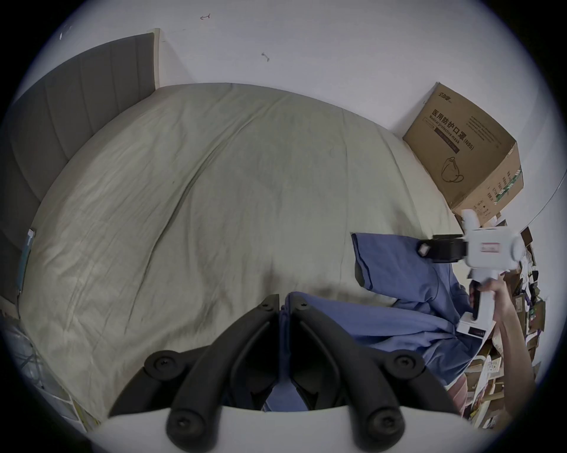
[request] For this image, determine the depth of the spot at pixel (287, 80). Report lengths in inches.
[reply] 24.0 inches
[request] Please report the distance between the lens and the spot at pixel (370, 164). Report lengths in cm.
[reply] 40.8 centimeters
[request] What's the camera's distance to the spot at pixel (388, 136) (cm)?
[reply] 66.8 centimeters
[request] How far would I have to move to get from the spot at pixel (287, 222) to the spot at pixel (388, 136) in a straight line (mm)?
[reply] 819 millimeters
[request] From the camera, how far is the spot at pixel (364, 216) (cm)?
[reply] 28.7 centimeters
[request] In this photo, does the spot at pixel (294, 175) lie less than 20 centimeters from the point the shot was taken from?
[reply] Nope
